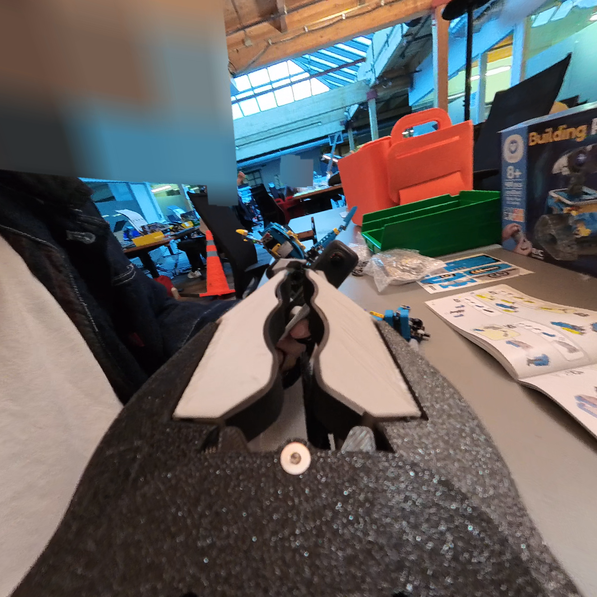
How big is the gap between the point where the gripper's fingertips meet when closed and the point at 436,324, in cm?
29.1

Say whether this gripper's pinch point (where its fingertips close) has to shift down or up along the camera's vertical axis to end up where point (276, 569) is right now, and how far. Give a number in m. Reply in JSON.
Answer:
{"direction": "down", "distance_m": 0.057}

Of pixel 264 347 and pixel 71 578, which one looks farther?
pixel 264 347

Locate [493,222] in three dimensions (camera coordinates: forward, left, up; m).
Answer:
(0.544, -0.423, 0.166)

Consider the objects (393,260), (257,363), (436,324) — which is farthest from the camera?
(393,260)

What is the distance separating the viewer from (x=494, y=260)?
1.627 feet

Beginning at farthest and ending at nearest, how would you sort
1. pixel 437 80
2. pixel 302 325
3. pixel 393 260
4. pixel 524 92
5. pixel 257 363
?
pixel 437 80 > pixel 524 92 > pixel 393 260 > pixel 302 325 > pixel 257 363

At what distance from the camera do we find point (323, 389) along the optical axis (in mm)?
70

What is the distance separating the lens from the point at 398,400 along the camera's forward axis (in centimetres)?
6.7

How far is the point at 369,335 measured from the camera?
0.089 meters

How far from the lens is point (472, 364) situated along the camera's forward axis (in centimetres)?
28.0

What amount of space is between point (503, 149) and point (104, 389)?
713 mm

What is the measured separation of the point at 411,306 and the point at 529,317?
5.73 inches

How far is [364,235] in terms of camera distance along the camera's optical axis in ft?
2.339

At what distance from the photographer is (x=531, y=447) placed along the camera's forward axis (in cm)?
19.3

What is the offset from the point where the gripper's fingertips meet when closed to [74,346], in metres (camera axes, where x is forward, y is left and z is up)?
(0.101, 0.226, -0.064)

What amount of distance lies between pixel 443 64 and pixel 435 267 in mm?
5715

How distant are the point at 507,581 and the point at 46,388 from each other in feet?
1.038

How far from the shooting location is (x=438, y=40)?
157.57 inches

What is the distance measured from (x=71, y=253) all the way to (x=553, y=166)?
658mm

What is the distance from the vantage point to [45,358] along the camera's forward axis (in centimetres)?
22.8

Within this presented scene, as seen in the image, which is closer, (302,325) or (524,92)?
(302,325)

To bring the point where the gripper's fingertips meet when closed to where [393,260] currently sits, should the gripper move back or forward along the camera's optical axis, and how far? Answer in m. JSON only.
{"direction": "forward", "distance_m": 0.347}

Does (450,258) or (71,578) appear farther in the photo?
(450,258)

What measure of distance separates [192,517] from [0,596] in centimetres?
26.6

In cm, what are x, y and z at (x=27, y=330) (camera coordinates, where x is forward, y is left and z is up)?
(21.9, 23.7, -2.8)

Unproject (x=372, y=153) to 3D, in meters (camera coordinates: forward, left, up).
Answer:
(0.701, -0.206, 0.406)
